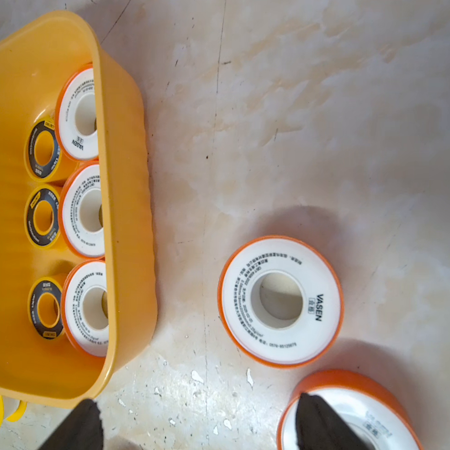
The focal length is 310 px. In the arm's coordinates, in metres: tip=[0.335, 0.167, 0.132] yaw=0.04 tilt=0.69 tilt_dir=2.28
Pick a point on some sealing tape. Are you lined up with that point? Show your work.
Sealing tape: at (281, 298)
Going straight down, the gripper lands at: (276, 342)
Gap right in the image ~ -0.002 m
Gap up in the image ~ 0.022 m
Image right, in the arm's axes = (cos(yaw), sin(yaw)) = (cos(0.04), sin(0.04)) = (0.999, 0.040)
Image up, in the arm's axes = (-sin(yaw), cos(yaw)) = (-0.040, 0.999)
Move = gap right * image right + gap up * image up = -0.002 * (0.999, 0.040) + 0.022 * (-0.040, 0.999) = (-0.003, 0.022) m
New position = tip + move = (0.335, 0.167) + (-0.003, 0.022) = (0.332, 0.189) m
Distance to move = sqrt((-0.003)**2 + 0.022**2) = 0.022 m
Lined up (within 0.02 m)? 0.022 >= 0.02, so no
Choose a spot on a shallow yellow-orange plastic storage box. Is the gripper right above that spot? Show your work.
Shallow yellow-orange plastic storage box: at (31, 368)
Going straight down, the gripper lands at: (276, 342)
Gap right in the image ~ -0.193 m
Gap up in the image ~ -0.037 m
Image right, in the arm's axes = (cos(yaw), sin(yaw)) = (cos(0.04), sin(0.04)) = (0.999, 0.040)
Image up, in the arm's axes = (-sin(yaw), cos(yaw)) = (-0.040, 0.999)
Move = gap right * image right + gap up * image up = -0.193 * (0.999, 0.040) + (-0.037) * (-0.040, 0.999) = (-0.191, -0.045) m
New position = tip + move = (0.335, 0.167) + (-0.191, -0.045) = (0.144, 0.122) m
Distance to move = sqrt((-0.191)**2 + (-0.045)**2) = 0.196 m
Lined up (within 0.02 m)? 0.196 >= 0.02, so no
